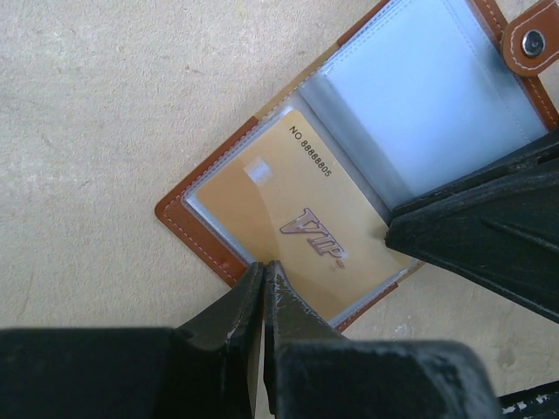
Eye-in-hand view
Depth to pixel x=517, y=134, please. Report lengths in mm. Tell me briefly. 157 millimeters.
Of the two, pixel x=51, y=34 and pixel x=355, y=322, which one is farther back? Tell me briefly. Pixel x=355, y=322, by depth.
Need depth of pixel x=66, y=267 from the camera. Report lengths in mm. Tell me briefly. Looks like 135 millimeters.
